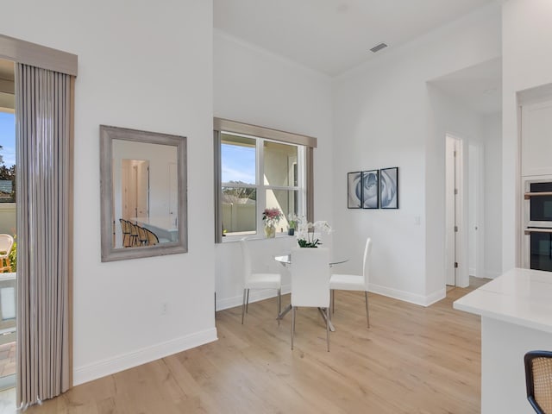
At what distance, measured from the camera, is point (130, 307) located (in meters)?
2.46

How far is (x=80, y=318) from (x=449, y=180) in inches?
204

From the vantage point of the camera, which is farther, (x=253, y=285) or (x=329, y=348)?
(x=253, y=285)

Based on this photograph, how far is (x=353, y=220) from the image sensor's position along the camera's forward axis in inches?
189

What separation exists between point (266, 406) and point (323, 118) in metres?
4.24

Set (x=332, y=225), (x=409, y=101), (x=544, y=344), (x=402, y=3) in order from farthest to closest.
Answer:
1. (x=332, y=225)
2. (x=409, y=101)
3. (x=402, y=3)
4. (x=544, y=344)

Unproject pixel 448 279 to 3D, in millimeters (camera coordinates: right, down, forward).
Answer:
(2862, 1212, 4895)

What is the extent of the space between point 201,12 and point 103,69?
1.12m

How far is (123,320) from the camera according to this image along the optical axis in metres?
2.42

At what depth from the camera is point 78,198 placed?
2.22 metres

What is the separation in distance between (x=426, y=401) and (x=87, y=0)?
3839 millimetres

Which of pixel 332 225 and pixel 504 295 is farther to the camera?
pixel 332 225

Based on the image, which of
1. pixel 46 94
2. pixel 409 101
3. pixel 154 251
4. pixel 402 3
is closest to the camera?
pixel 46 94

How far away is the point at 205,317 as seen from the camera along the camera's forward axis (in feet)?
9.46

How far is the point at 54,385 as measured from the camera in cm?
208

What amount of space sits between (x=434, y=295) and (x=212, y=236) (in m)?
3.17

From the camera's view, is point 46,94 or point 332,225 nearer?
point 46,94

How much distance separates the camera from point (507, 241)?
2797mm

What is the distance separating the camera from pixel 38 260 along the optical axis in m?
2.01

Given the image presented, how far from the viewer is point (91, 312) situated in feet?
7.47

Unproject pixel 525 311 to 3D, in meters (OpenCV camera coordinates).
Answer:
(1.04, 0.44, 1.22)

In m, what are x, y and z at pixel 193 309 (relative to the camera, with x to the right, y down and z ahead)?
(-0.78, 0.97, 2.80)

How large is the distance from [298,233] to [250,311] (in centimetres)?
131
